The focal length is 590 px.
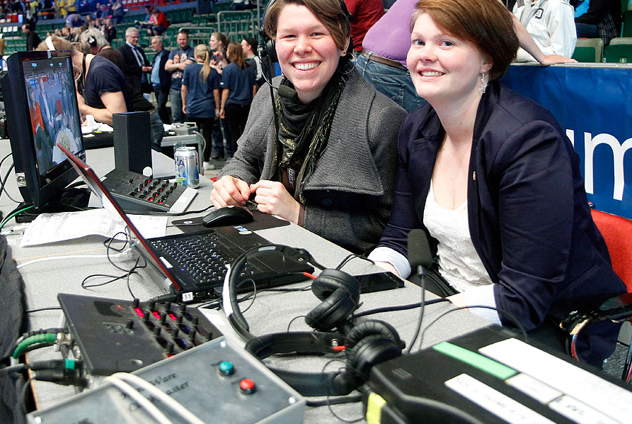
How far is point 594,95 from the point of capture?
251cm

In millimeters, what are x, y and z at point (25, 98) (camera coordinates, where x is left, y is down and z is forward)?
(729, -285, 1446)

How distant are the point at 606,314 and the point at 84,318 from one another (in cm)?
103

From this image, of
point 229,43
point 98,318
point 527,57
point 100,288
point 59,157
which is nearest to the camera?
point 98,318

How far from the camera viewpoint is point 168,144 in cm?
355

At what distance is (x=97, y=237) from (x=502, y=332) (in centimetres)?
108

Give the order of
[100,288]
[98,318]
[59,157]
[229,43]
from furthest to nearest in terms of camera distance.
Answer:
1. [229,43]
2. [59,157]
3. [100,288]
4. [98,318]

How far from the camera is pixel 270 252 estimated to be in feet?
4.29

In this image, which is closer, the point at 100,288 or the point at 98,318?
the point at 98,318

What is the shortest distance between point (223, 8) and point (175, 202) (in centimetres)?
1245

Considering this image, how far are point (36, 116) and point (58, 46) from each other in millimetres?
2754

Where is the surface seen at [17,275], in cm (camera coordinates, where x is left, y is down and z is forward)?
(62, 13, 119)

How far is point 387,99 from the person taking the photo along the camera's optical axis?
5.66 ft

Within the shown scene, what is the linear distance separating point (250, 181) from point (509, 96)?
885mm

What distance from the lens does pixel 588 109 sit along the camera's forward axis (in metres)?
2.55

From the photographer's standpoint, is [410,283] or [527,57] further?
[527,57]

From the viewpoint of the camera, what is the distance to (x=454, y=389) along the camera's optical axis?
647 mm

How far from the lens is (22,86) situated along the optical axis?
1.43 m

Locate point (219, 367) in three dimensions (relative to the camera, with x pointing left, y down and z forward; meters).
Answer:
(0.11, 0.18, 0.70)

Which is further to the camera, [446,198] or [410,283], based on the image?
[446,198]

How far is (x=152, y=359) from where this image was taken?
758 millimetres

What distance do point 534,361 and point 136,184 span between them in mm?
1459

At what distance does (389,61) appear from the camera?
262 cm
